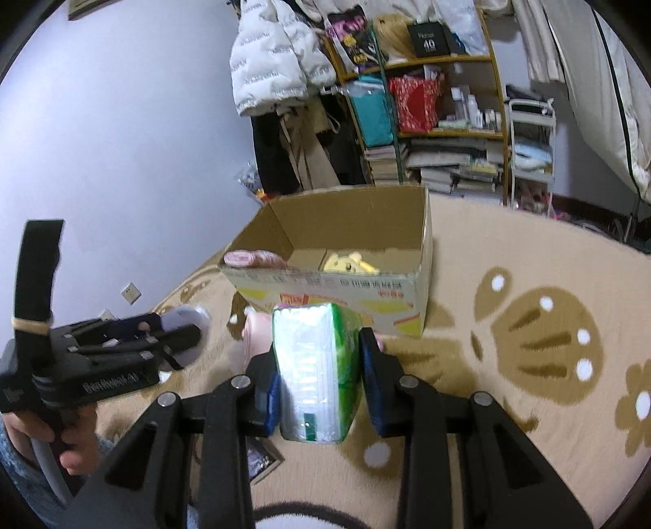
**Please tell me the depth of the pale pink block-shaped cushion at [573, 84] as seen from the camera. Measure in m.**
I don't see any pale pink block-shaped cushion in this image.

**At which pixel can you see any box, and how far away, in m?**
[349, 262], 0.332 metres

**What's the z-distance of point [214, 125] from the camera (m)?**
About 1.097 metres.

